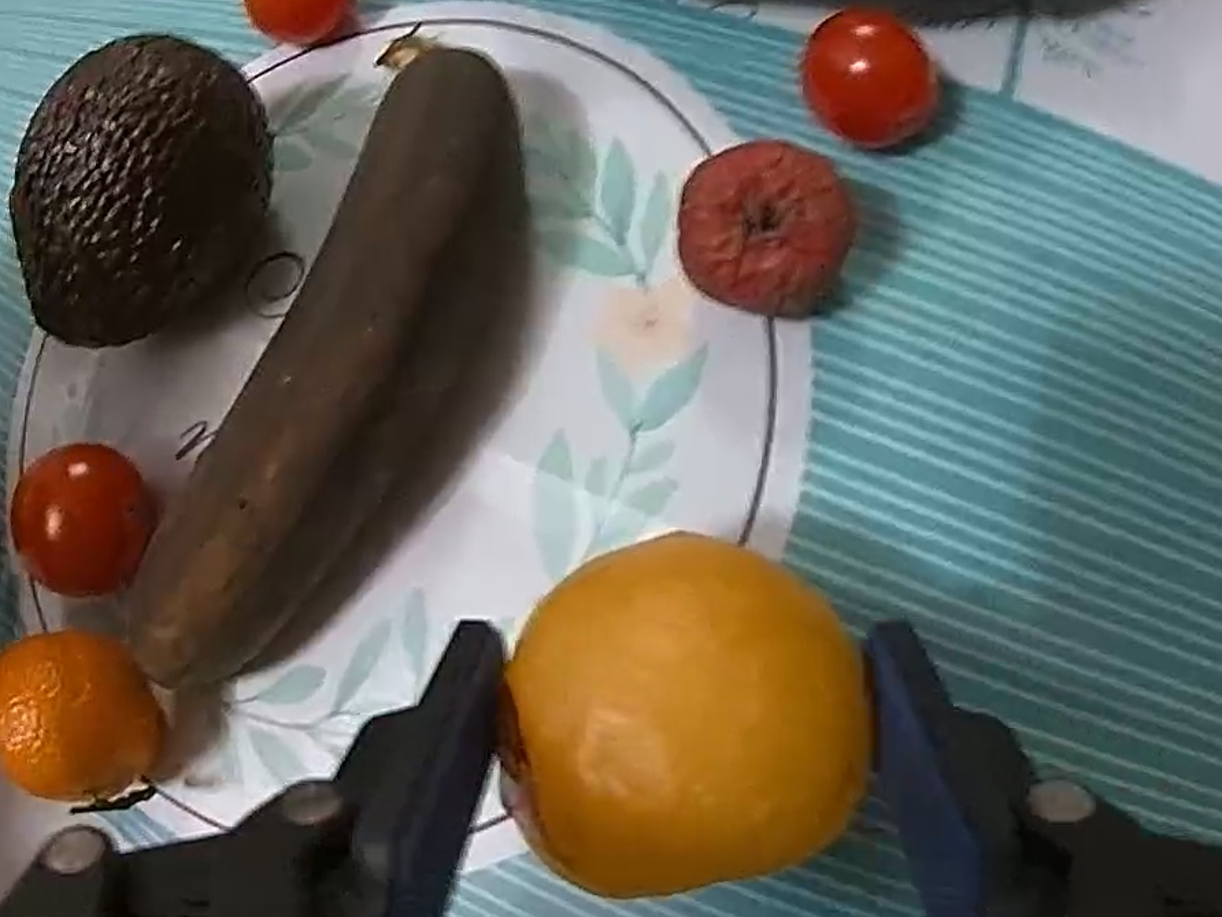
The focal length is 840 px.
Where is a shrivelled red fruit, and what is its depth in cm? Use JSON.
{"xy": [766, 225], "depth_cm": 13.3}
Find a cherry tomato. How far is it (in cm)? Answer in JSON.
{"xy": [80, 502], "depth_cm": 13.7}
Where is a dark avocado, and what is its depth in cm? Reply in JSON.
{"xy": [137, 181], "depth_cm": 12.9}
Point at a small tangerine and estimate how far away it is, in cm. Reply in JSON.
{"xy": [69, 710], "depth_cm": 11.8}
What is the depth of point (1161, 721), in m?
0.127
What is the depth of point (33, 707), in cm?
11.5
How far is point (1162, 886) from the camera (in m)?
0.065
